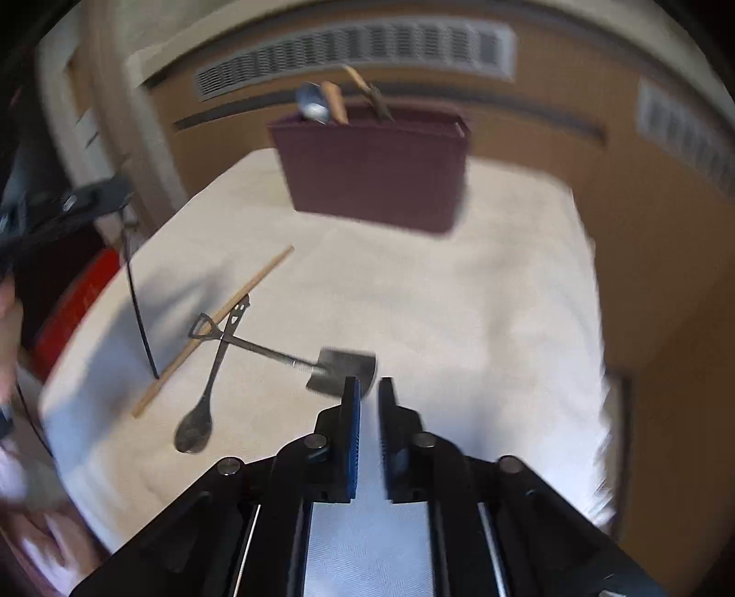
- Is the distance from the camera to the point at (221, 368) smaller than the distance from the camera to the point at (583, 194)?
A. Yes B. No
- A
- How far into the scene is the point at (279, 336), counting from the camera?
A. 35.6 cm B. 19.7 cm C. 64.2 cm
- B
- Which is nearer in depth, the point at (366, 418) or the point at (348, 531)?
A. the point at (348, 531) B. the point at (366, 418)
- A
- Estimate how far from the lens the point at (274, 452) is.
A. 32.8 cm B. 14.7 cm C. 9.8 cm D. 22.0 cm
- B
